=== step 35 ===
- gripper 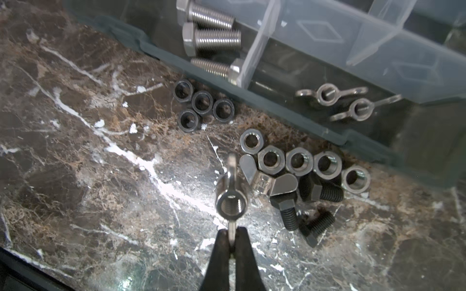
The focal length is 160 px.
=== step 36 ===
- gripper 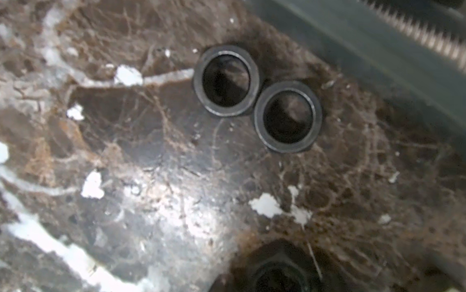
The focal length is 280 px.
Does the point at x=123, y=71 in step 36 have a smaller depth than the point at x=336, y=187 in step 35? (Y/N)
Y
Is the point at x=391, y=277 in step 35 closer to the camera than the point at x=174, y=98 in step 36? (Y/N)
N
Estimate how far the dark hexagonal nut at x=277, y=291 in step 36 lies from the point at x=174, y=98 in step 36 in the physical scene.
about 7.2 cm
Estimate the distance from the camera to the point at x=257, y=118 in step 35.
about 16.0 cm
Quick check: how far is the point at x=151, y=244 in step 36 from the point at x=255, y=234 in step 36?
about 3.9 cm
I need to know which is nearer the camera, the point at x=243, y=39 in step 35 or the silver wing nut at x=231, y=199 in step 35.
the silver wing nut at x=231, y=199 in step 35
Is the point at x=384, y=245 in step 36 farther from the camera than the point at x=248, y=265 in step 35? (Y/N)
Y
